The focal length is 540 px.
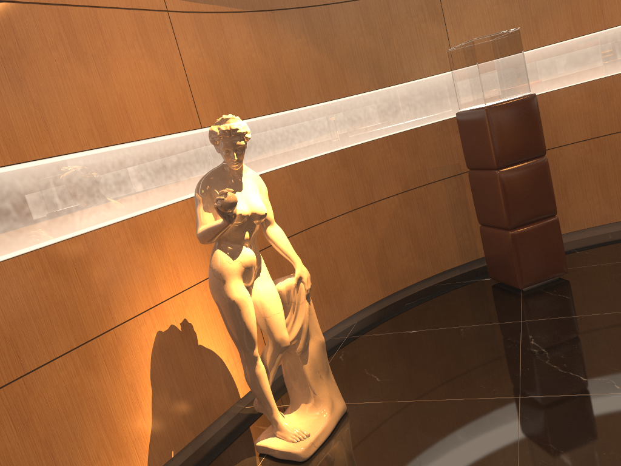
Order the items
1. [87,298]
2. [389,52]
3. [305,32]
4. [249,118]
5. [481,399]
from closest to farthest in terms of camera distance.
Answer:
1. [87,298]
2. [481,399]
3. [249,118]
4. [305,32]
5. [389,52]

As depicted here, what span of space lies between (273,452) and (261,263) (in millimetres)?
1031

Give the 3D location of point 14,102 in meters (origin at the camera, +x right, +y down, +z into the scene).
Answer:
(-1.39, -0.61, 2.52)

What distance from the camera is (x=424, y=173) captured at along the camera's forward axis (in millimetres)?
4848

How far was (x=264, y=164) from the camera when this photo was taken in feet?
13.0

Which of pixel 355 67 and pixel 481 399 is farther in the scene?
pixel 355 67

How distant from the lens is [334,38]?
173 inches

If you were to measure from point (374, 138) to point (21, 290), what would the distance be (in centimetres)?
306

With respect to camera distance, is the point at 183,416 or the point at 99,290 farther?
the point at 183,416

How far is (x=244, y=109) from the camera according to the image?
12.6ft

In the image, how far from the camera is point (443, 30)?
475 cm

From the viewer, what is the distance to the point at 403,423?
2.95m

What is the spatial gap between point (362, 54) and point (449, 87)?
890 millimetres

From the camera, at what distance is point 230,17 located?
3.80 m

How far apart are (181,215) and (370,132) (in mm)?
2007

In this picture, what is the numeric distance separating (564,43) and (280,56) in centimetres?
264

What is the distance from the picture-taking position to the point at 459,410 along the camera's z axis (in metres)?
2.93

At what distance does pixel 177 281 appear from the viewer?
3.20 meters

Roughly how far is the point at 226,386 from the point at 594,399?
2.10m

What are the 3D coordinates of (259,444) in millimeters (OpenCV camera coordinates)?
(-285, 1174, 2988)

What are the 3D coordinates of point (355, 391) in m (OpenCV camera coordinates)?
(0.29, 1.01, 3.45)

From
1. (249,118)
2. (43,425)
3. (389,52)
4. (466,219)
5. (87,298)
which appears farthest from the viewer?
(466,219)

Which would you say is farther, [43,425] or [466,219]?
[466,219]
